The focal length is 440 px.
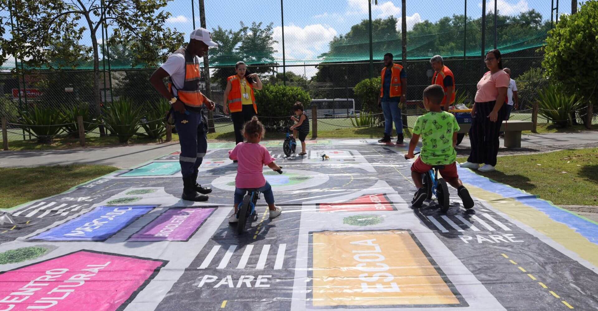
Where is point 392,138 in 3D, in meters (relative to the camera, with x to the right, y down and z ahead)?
(2.28, -0.40, 10.73)

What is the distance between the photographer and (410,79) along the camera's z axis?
2609cm

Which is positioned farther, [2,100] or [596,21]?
[2,100]

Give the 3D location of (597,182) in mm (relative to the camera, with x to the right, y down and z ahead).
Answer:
(3702, 330, 5480)

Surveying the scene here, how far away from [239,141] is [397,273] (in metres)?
5.25

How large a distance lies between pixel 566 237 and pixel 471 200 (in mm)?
893

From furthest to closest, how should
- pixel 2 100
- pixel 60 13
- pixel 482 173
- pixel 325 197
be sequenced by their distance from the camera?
1. pixel 2 100
2. pixel 60 13
3. pixel 482 173
4. pixel 325 197

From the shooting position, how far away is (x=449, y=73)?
7.20m

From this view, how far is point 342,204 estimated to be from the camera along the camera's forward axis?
449 cm

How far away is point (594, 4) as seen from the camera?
634 centimetres

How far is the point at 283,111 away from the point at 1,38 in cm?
812

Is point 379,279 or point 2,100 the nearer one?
point 379,279

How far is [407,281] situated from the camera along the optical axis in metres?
2.62

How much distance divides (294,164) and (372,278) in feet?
15.2

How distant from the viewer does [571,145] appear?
9.05m

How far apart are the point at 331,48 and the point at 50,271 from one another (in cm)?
1507

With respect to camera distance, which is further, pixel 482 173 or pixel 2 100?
pixel 2 100

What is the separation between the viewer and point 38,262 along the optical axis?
308cm

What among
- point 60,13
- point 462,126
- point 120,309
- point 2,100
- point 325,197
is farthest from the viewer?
point 2,100

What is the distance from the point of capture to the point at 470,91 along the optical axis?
18625 millimetres

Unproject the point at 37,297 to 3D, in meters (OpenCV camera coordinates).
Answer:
(-1.49, 0.81, 2.53)

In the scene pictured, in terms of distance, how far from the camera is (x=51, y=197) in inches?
204

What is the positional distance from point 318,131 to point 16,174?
819 centimetres
